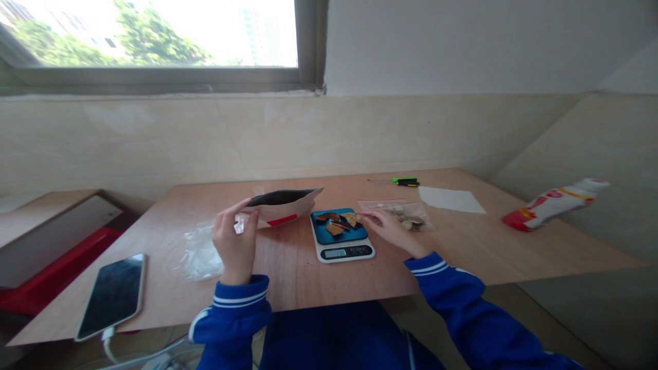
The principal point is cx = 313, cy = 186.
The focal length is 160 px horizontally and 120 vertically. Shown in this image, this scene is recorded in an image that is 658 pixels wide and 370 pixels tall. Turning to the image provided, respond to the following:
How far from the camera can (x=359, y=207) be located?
1.693 feet

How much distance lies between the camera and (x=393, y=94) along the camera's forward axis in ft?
1.613

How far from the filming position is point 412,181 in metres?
0.636

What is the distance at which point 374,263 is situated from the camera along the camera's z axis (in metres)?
0.371

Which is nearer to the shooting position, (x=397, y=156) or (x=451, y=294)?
(x=451, y=294)

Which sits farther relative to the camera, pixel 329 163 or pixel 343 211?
pixel 329 163

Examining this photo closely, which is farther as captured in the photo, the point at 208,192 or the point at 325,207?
the point at 208,192

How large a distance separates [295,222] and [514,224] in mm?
585

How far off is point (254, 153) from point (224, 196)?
0.236 metres

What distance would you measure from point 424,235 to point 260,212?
0.412 meters

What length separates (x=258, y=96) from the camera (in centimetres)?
46.5

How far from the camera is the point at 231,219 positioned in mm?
246

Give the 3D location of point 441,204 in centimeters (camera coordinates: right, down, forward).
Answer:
(41.5, 7.9, 53.4)

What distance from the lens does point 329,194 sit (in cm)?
58.9

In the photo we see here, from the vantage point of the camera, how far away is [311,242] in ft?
1.382

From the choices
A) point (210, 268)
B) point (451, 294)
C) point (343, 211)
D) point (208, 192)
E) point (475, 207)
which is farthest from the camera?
point (208, 192)

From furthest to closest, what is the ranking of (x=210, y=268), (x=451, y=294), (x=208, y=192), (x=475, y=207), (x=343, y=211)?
(x=208, y=192) > (x=475, y=207) > (x=343, y=211) > (x=210, y=268) > (x=451, y=294)

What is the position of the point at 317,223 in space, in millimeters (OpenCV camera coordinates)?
(9, 134, 446)

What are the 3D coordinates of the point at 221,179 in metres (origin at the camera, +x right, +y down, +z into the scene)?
(-0.378, -0.038, 0.667)

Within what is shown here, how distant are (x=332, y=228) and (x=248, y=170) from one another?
0.443 m

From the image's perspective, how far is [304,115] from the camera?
1.684ft

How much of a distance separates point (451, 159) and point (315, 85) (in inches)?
24.59

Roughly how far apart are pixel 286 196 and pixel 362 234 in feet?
0.763
